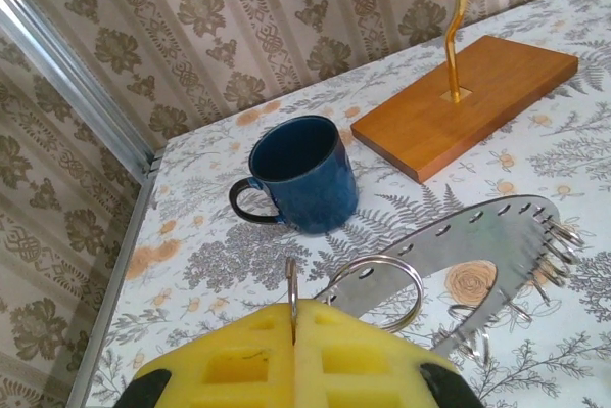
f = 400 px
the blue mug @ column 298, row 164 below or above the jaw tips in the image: above
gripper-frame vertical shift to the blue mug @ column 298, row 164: 4 inches down
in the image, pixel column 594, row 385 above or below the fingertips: below
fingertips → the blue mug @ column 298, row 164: 13 inches
